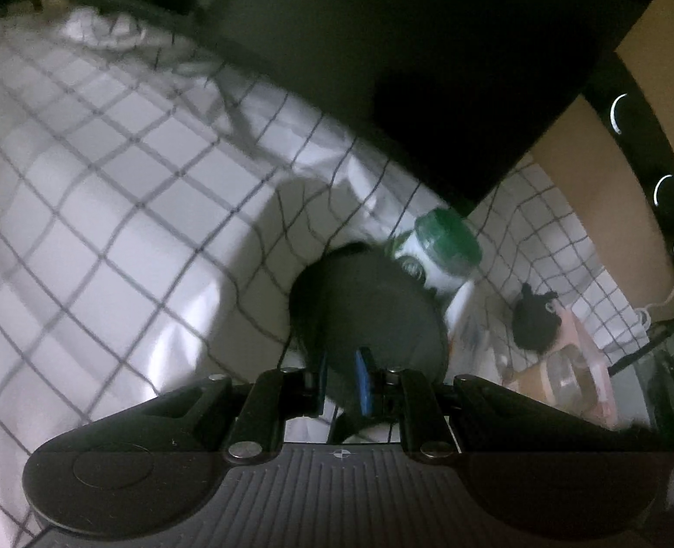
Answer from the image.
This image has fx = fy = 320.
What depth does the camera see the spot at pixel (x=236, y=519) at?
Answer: 0.04 m
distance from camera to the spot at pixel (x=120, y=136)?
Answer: 0.17 m
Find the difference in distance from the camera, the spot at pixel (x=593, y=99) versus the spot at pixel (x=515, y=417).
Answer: 0.21 m
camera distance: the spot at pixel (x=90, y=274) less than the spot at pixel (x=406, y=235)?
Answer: Yes
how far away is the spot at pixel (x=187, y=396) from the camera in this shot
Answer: 0.08 m
